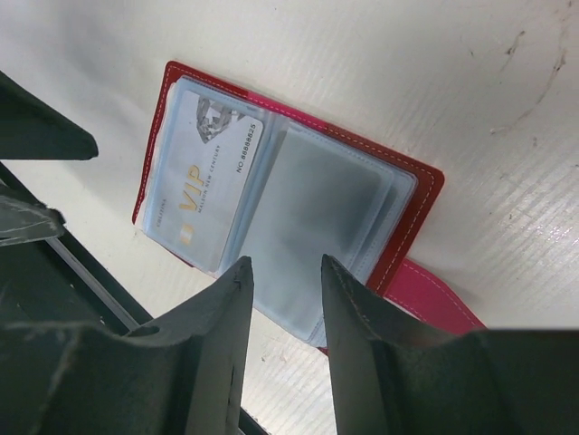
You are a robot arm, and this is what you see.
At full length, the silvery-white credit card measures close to 0.09 m.
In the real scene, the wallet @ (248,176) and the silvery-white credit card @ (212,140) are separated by 0.03 m, point to point.
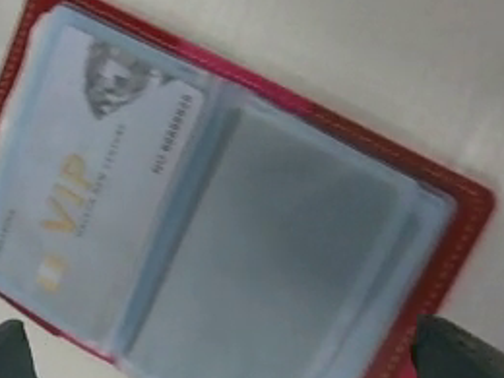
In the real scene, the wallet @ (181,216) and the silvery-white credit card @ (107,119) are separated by 0.04 m, point to point.
